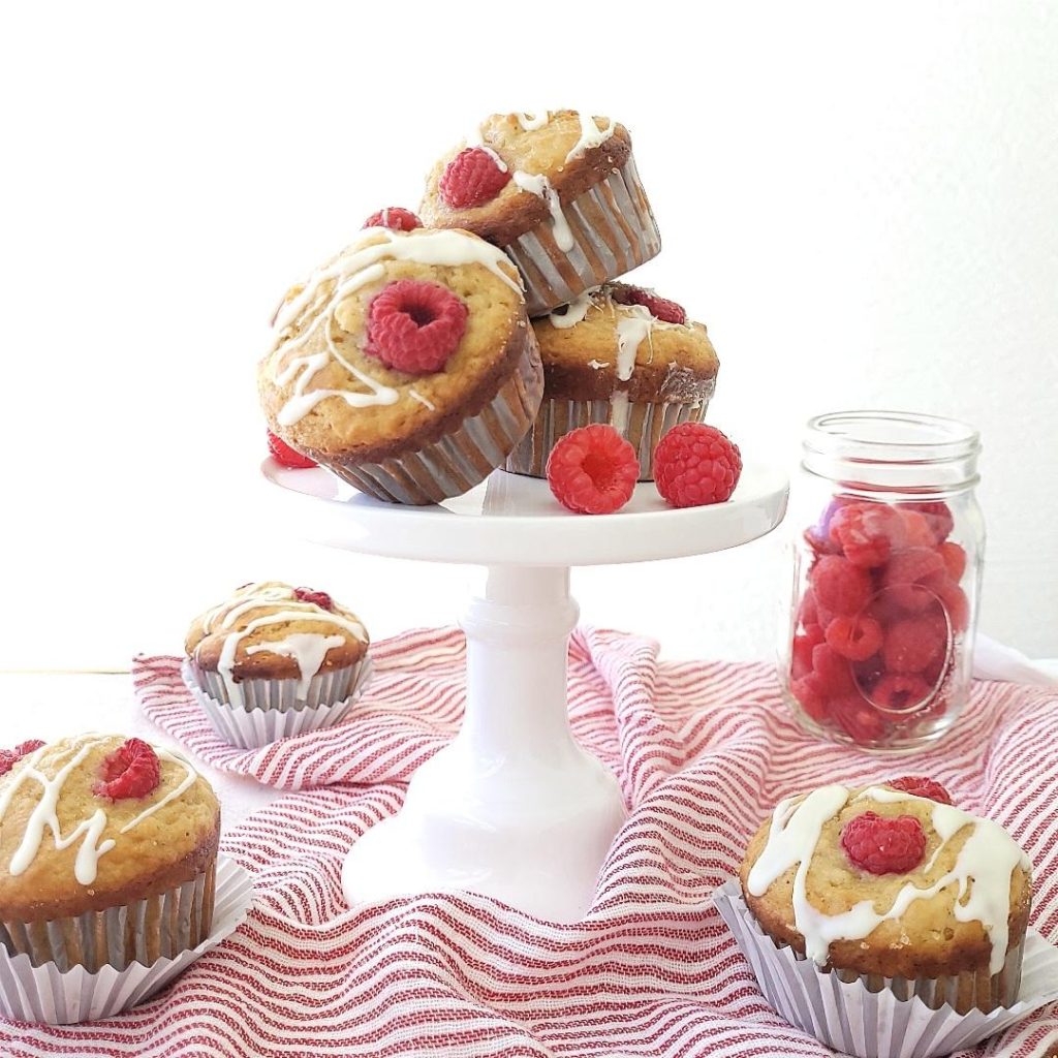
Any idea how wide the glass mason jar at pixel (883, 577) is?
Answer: 64 millimetres
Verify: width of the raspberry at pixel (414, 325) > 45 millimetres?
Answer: Nope
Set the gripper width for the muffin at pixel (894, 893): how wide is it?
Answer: 76 millimetres
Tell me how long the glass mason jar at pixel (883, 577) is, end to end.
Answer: 116 millimetres
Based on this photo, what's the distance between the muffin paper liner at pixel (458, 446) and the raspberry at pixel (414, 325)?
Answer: 36 millimetres
